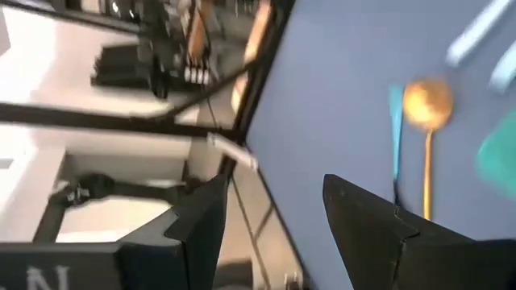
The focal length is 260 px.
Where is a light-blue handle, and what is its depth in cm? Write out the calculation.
Pixel: (395, 89)
Edges: (396, 86), (396, 179)
Apparent span = 179 - 86 = 93 px
True span ≈ 11.1 cm
Depth = focal length × true span / apparent span = 260 × 11.1 / 93 = 31.0 cm
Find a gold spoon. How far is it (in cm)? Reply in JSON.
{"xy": [427, 95], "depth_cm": 25.9}
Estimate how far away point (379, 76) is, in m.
0.339
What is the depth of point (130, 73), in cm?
419.5
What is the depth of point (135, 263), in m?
0.036
